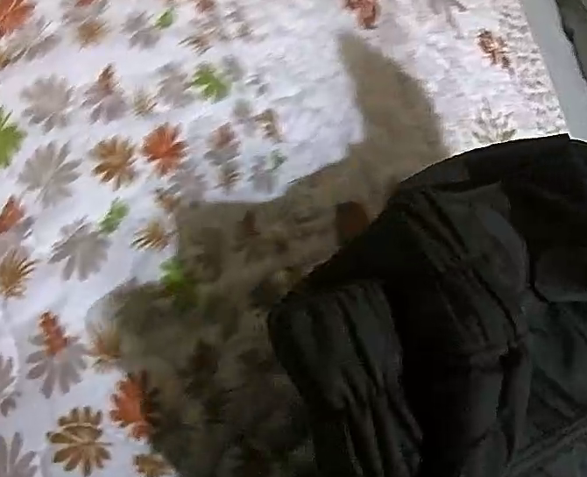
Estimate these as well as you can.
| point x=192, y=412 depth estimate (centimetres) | 12.2 |
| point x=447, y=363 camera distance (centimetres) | 10.4 |
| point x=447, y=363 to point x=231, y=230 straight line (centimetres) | 7.3 |
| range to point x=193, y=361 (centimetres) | 12.7 |
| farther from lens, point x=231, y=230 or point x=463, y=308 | point x=231, y=230 |
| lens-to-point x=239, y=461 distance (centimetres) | 12.7 |
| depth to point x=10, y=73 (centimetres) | 11.3 |
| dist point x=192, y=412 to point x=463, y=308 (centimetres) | 6.7 |
